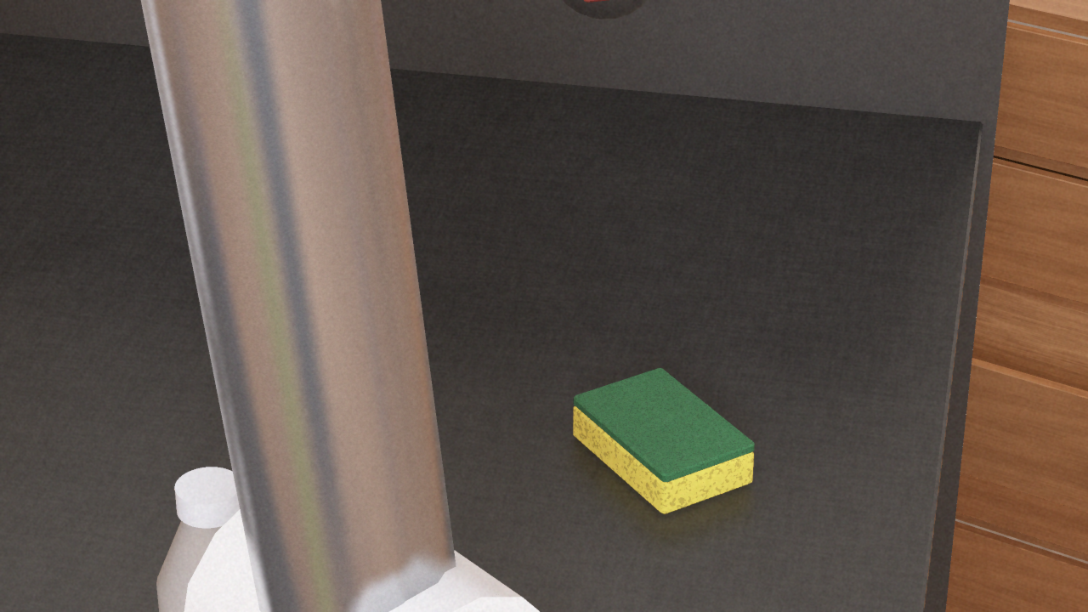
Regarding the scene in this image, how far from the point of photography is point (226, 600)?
38.14 inches

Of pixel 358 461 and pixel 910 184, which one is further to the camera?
pixel 910 184

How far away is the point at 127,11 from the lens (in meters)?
1.945

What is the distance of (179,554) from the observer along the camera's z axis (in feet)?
3.716

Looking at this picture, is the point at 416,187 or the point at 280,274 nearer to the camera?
the point at 280,274

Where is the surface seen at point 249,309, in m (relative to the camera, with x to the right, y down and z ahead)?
(-0.101, 0.001, 0.850)

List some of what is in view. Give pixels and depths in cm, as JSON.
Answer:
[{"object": "sponge", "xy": [663, 440], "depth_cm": 142.3}]

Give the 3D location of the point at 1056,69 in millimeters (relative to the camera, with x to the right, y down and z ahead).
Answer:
(488, -226, 2371)

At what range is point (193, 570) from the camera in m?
1.129

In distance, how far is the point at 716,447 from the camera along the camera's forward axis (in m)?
1.417

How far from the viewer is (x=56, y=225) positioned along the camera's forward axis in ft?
5.586

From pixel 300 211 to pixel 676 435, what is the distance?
2.075 feet

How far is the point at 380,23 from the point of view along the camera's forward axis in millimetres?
820

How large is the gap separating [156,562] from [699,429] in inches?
12.47

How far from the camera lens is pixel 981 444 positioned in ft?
8.010

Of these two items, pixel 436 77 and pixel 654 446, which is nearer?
pixel 654 446

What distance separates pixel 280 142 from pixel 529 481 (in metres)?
0.653

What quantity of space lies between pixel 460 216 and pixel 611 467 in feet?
1.073
